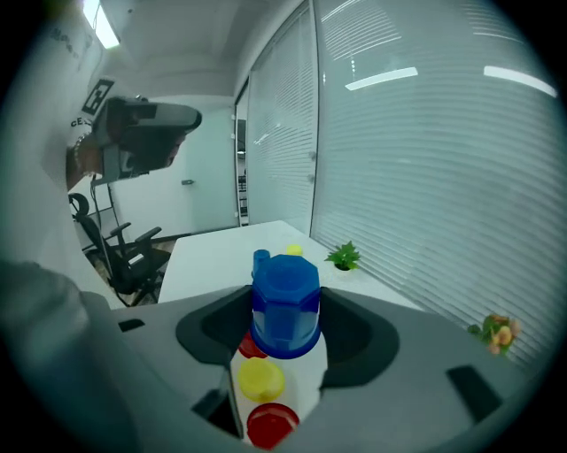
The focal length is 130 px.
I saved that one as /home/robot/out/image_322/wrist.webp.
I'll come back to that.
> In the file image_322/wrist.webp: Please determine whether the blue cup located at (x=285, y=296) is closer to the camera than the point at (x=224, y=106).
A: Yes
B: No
A
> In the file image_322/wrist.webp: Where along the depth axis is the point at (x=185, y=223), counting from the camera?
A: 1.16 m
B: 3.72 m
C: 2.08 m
C
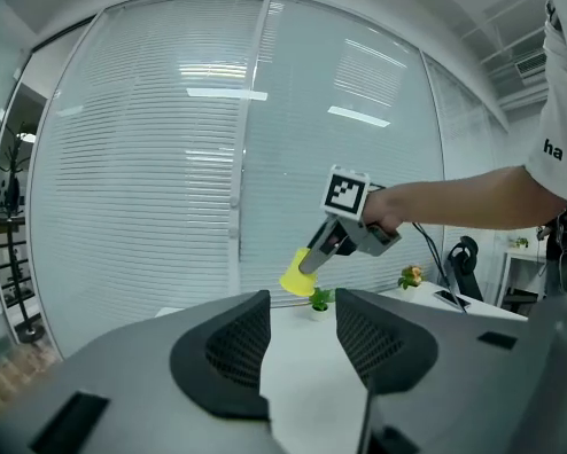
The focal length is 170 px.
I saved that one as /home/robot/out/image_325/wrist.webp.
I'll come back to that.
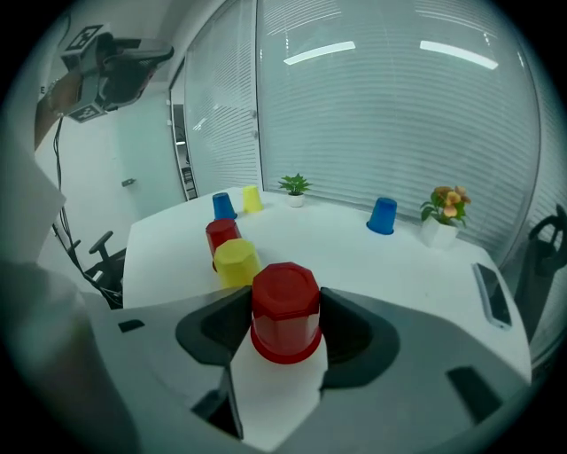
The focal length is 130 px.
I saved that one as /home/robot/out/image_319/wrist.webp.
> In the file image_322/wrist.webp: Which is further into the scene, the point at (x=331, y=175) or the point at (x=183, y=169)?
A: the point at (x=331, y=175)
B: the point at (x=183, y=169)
B
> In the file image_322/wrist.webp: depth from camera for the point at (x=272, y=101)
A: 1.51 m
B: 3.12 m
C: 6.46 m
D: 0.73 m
D
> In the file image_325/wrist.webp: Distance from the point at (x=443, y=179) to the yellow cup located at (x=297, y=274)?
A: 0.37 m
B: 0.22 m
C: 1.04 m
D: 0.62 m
C
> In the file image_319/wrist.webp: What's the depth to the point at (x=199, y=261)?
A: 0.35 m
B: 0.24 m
B
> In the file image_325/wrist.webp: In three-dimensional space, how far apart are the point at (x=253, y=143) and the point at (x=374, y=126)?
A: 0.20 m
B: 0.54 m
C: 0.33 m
B
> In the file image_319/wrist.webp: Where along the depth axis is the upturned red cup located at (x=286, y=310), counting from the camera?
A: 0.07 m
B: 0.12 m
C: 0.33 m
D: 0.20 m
A
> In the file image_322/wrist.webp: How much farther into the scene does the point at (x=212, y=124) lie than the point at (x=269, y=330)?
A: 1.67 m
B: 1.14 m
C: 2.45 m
A
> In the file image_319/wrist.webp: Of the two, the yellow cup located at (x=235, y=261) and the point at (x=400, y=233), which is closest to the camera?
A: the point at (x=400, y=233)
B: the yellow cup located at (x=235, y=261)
B
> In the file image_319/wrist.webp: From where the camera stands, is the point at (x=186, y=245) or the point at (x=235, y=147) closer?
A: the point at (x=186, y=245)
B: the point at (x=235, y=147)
A
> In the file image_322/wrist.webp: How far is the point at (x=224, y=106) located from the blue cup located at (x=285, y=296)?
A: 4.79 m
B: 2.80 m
B
